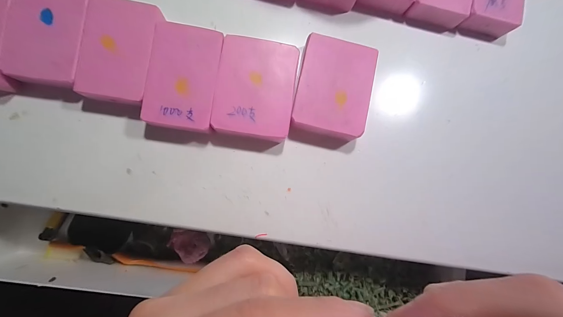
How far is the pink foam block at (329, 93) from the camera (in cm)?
18.4
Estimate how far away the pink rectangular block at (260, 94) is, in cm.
17.9
